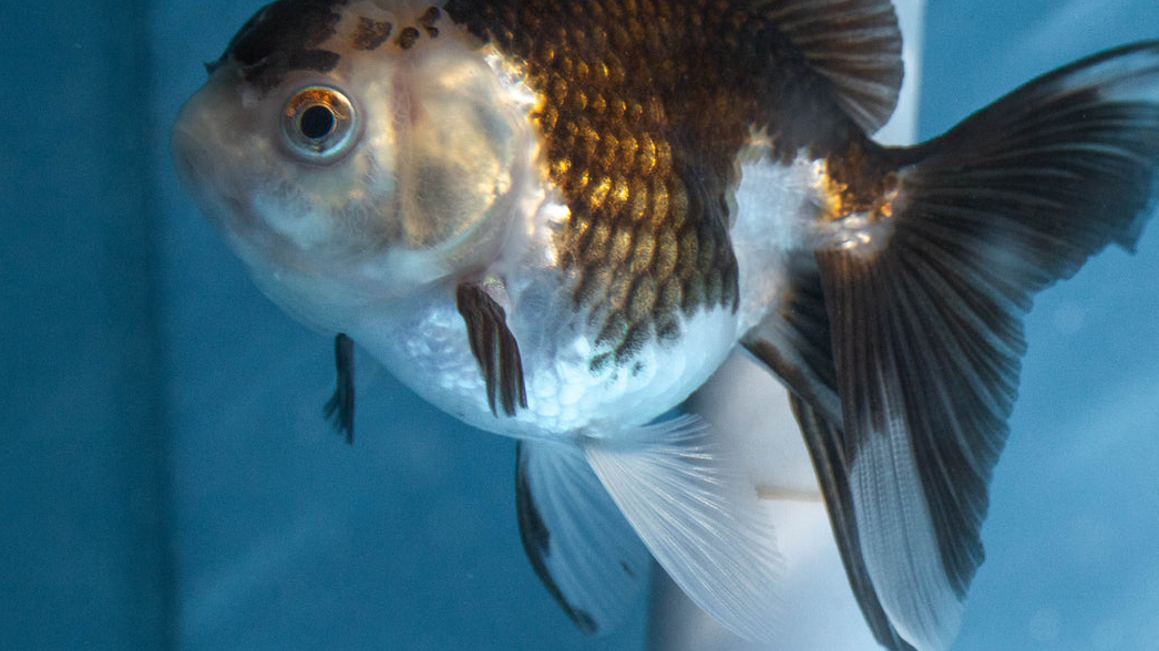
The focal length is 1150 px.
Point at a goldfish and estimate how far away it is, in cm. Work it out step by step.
Location: (676, 233)
Endpoints: (187, 105), (1021, 321)
Apparent size = sqrt((1021 - 187)^2 + (321 - 105)^2) = 862 px
Physical size ≈ 10.2 cm
Distance = focal length * physical size / apparent size = 1150 * 10.2 / 862 = 13.6 cm
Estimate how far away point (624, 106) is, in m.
0.13
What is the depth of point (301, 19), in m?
0.12
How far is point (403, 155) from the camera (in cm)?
11.6
